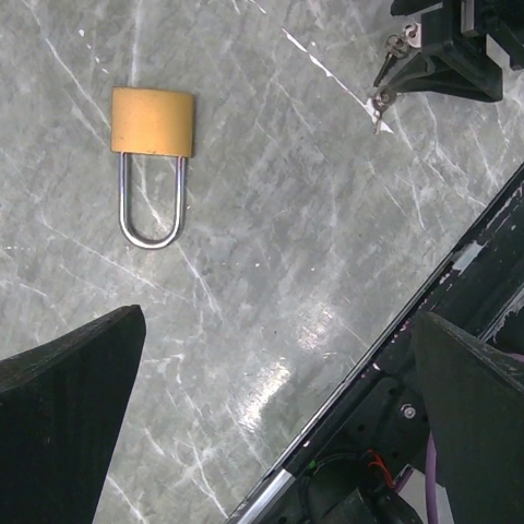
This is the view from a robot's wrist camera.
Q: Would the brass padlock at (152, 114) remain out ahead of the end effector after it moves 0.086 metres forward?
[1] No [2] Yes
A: [2]
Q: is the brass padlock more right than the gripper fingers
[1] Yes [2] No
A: [2]
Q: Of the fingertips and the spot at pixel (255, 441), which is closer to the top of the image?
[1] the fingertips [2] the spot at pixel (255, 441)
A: [1]
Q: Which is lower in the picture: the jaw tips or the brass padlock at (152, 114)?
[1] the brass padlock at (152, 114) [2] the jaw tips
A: [2]
